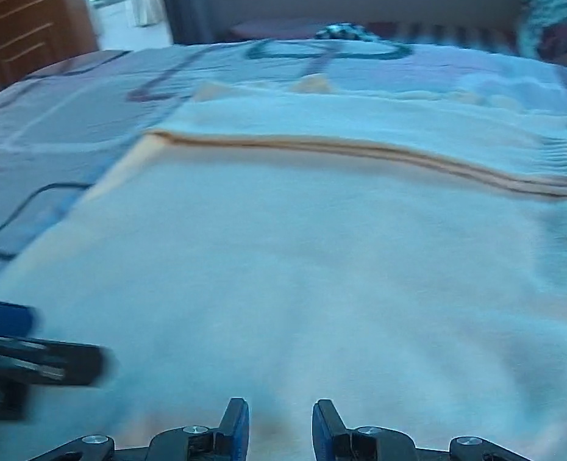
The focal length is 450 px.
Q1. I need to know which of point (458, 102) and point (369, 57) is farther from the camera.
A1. Point (369, 57)

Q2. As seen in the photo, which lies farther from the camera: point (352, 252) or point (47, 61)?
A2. Point (47, 61)

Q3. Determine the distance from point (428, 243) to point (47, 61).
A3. Approx. 279.1cm

